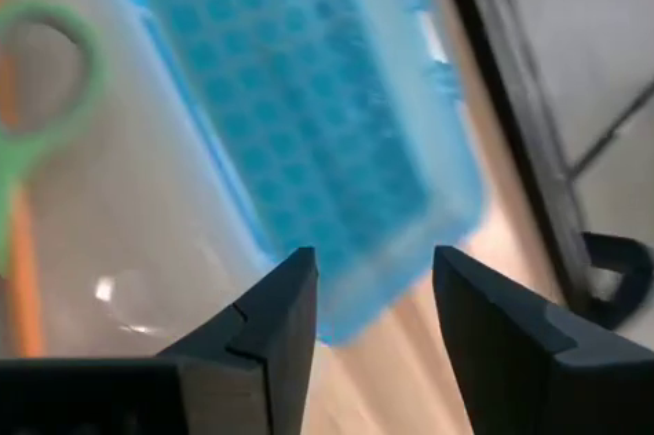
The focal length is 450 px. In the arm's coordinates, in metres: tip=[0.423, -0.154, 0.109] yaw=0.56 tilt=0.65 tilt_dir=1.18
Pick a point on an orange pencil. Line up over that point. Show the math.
Orange pencil: pixel (19, 263)
Where the gripper would land: (232, 230)
Error right in the picture ≈ -0.079 m
Error up in the picture ≈ -0.008 m
Picture right, in the arm's axes = (cos(yaw), sin(yaw)) = (cos(0.56), sin(0.56)) = (0.847, 0.531)
Picture up, in the arm's axes = (-sin(yaw), cos(yaw)) = (-0.531, 0.847)
Move = error right * picture right + error up * picture up = -0.079 * (0.847, 0.531) + (-0.008) * (-0.531, 0.847) = (-0.063, -0.049) m
Goal = tip + move = (0.423, -0.154) + (-0.063, -0.049) = (0.360, -0.203) m
Distance to move = sqrt((-0.063)^2 + (-0.049)^2) = 0.080 m
Already lined up (within 0.02 m)? 0.080 >= 0.02, so no
